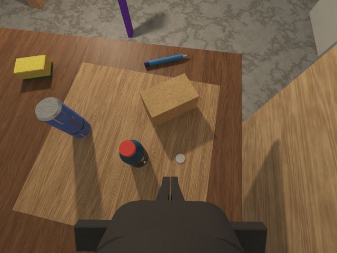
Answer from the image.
[INFO] the box seen at column 169, row 99 depth value: 40 cm
[INFO] the sponge seen at column 33, row 67 distance from viewpoint: 47 cm
[INFO] closest to lens, the marker seen at column 165, row 60 or the coin seen at column 180, row 158: The coin
[INFO] distance from camera to the bottle seen at column 133, row 153: 31 cm
[INFO] 3D distance between the box seen at column 169, row 99 and the coin seen at column 180, row 158: 15 cm
